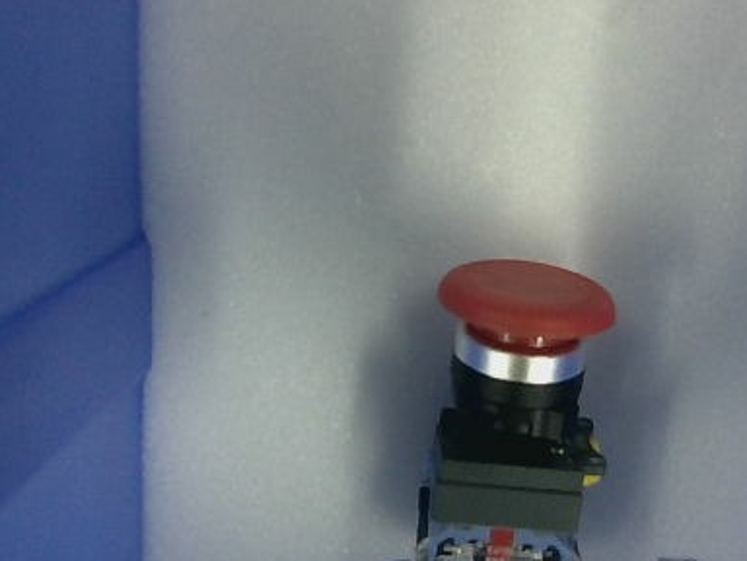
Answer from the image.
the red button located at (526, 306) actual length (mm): 39
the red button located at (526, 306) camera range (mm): 191
